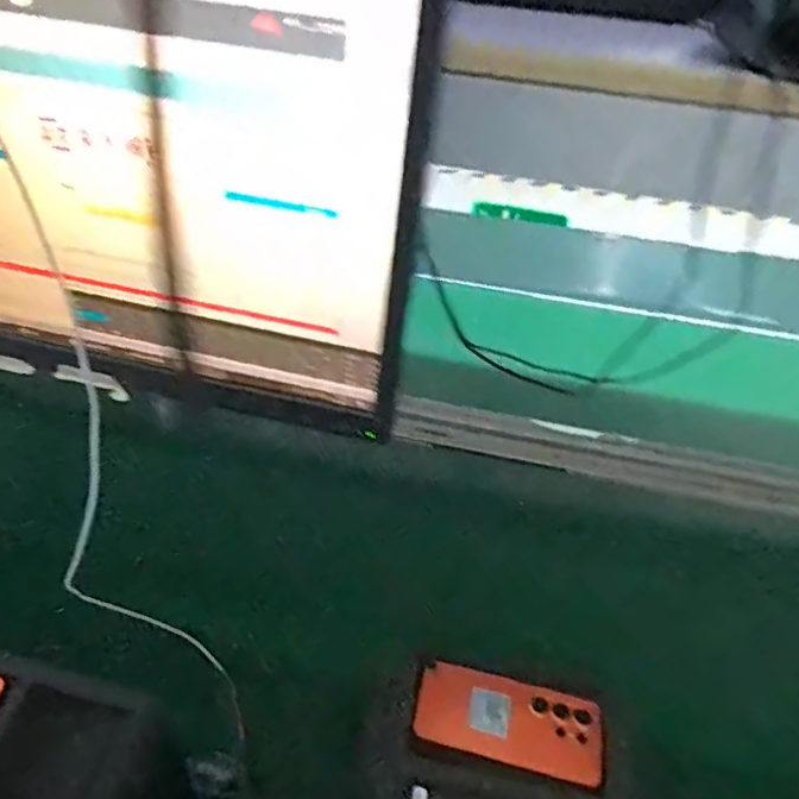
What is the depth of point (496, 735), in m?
0.65
